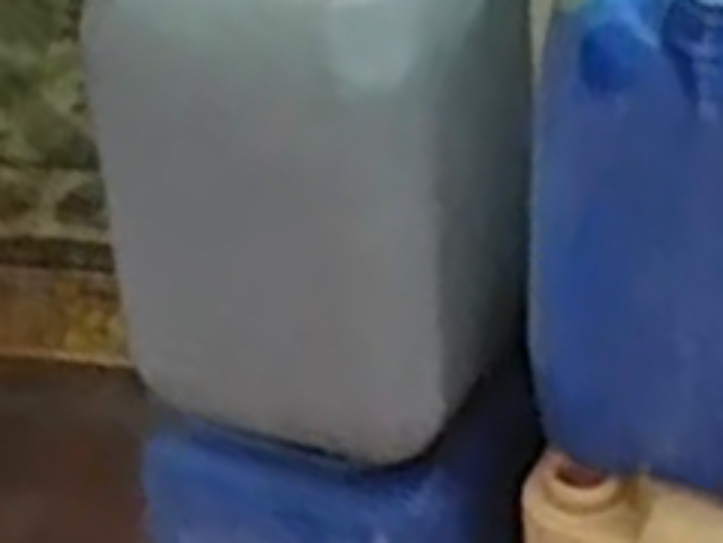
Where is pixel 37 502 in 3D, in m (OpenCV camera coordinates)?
(-0.348, 0.249, 2.245)

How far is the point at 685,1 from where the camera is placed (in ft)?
4.416

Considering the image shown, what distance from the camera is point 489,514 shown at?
1.645 meters

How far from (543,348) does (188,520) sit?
0.367 m

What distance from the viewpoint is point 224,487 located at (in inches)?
66.81

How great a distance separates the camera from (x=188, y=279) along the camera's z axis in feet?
5.243

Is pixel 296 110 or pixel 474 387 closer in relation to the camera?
pixel 296 110

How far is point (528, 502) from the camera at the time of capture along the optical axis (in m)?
1.625

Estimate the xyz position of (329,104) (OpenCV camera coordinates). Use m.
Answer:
(-0.022, -0.114, 1.444)

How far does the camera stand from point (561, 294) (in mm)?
1516

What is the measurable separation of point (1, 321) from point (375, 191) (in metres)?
1.139

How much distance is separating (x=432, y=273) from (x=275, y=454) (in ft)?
0.803

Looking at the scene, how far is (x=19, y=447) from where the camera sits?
2331mm

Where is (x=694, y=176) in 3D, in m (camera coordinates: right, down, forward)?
(0.215, -0.061, 1.403)

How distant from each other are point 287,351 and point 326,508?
0.147m

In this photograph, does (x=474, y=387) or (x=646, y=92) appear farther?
(x=474, y=387)

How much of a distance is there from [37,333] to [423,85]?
1.178m

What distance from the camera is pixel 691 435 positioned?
1500 millimetres

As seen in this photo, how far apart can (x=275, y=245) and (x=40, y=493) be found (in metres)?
0.812

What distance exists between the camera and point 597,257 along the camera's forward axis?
148.0 centimetres
